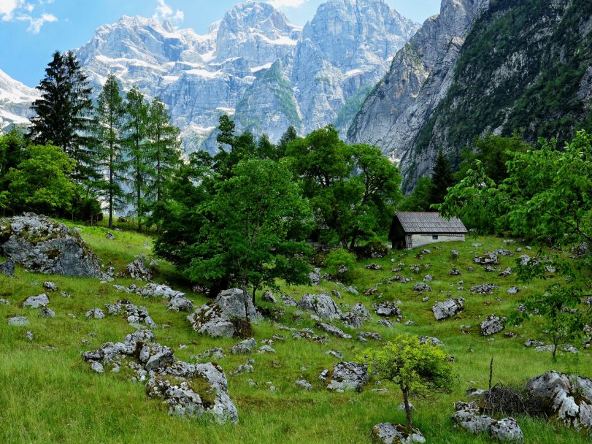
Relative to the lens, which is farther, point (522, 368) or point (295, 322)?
point (295, 322)

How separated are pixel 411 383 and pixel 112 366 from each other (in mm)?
9130

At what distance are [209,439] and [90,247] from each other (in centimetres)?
2291

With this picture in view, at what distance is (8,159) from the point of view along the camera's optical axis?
44.5 meters

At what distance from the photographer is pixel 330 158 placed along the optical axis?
166 ft

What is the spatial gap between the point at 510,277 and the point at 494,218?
99.9 feet

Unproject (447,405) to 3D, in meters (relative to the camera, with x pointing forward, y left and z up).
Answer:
(12.07, -4.88, -5.92)

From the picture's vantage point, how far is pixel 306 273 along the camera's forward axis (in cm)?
2451

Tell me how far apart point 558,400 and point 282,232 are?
51.1 feet

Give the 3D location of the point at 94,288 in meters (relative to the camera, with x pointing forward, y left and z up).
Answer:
(21.54, 11.85, -3.89)

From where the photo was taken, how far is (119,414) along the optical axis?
8.89 meters

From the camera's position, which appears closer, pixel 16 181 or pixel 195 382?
pixel 195 382

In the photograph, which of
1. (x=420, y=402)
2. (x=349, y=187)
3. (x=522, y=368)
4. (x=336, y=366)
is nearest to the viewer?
(x=420, y=402)

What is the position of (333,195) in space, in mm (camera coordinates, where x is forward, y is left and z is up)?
(48004, -4707, 3376)

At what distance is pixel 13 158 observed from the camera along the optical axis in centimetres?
4479

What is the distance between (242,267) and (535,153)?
1564cm

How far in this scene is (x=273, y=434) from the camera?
893 centimetres

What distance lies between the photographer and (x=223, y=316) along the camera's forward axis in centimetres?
1884

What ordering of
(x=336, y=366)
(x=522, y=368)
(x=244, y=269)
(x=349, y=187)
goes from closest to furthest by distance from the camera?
1. (x=336, y=366)
2. (x=522, y=368)
3. (x=244, y=269)
4. (x=349, y=187)

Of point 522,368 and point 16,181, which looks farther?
point 16,181

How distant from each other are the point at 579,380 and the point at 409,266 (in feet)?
108

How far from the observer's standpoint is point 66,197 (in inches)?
1508

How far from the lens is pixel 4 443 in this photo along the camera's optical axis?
6.99 metres
